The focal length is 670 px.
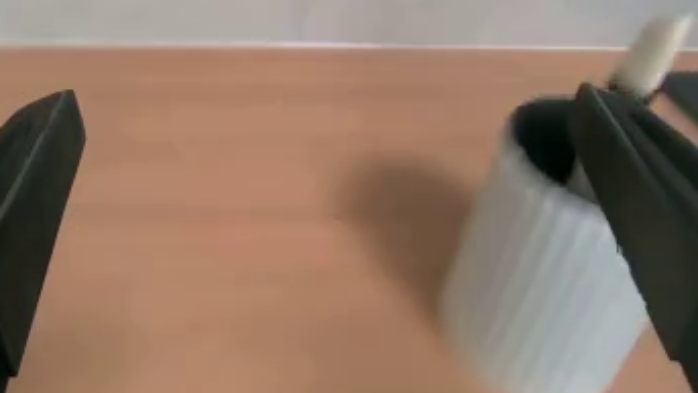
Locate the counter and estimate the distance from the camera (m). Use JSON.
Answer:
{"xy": [202, 212], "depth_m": 0.648}

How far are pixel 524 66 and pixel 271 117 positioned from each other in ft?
1.348

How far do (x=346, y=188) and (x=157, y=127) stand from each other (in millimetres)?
230

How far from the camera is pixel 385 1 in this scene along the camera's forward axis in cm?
92.5

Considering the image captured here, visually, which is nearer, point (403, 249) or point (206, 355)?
point (206, 355)

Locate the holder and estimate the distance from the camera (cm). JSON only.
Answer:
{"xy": [540, 282], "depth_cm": 47.3}

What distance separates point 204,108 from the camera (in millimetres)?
779

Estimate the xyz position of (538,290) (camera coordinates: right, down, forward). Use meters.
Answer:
(0.129, 0.063, 0.477)

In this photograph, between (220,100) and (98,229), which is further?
(220,100)

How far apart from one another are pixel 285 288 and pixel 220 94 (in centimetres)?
31.6

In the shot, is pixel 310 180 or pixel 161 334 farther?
pixel 310 180

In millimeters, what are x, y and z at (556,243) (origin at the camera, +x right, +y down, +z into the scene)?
(134, 29, 450)

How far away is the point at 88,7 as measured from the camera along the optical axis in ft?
2.730

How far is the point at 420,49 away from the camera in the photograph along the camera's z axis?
0.983 metres

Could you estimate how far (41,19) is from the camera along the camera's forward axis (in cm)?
82.9

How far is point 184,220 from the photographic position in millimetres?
635

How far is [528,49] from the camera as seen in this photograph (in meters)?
1.030

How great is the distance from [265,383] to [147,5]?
1.832 ft

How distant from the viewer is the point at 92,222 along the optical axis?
2.011 feet
